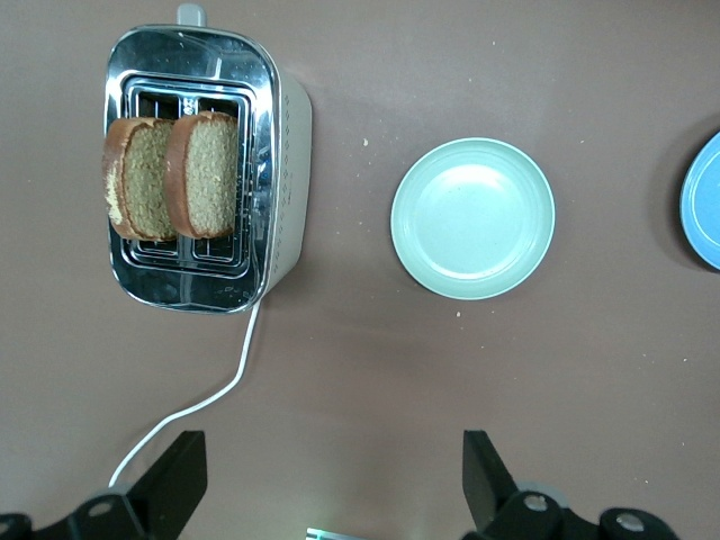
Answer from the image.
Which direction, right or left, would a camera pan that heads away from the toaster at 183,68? Right.
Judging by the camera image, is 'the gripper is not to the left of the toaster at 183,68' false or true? True.
